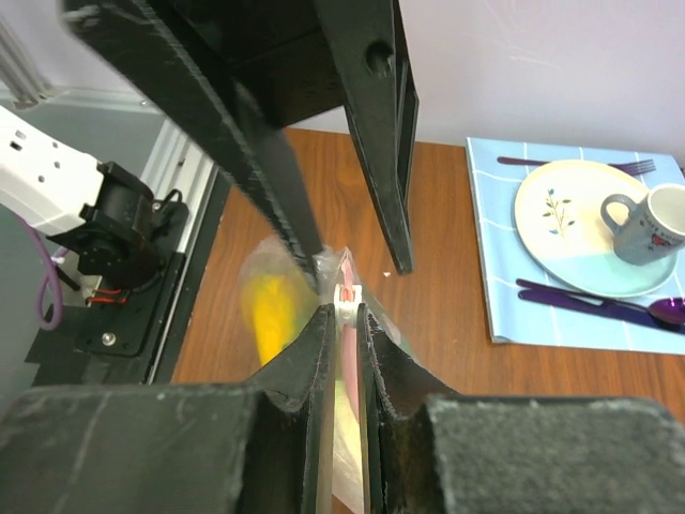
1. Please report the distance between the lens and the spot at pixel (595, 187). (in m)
0.566 m or so.
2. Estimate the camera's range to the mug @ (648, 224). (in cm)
Maybe 45.2 cm.
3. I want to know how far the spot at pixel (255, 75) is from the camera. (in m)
0.134 m, roughly.
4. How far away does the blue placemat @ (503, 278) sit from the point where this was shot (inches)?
It's 19.7 in away.
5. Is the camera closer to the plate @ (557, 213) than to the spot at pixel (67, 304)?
no
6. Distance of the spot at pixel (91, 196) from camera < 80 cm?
yes
